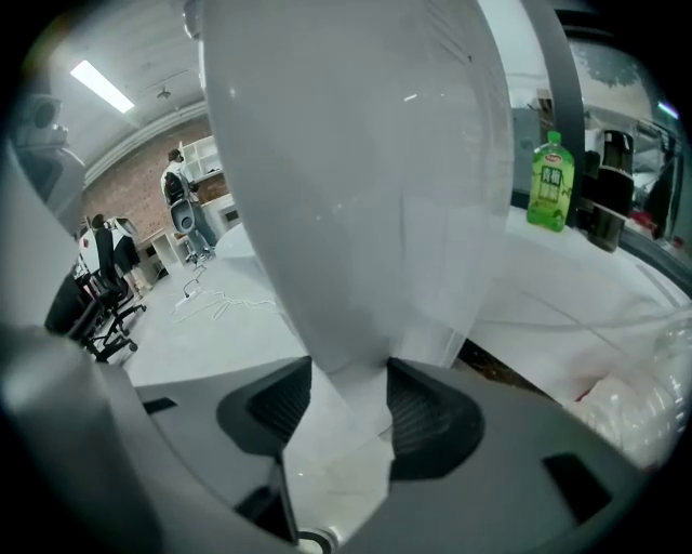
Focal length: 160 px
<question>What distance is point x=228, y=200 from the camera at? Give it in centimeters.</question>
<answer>215.9 cm, roughly.</answer>
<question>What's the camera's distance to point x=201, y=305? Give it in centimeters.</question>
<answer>It's roughly 93.1 cm from the lens.</answer>
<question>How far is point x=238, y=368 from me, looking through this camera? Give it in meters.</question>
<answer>Looks like 0.523 m.</answer>
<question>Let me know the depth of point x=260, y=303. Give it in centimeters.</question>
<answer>84.9 cm, roughly.</answer>
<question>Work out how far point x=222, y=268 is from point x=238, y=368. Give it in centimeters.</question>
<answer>Looks like 137.9 cm.</answer>
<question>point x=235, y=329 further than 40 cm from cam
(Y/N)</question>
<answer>Y</answer>
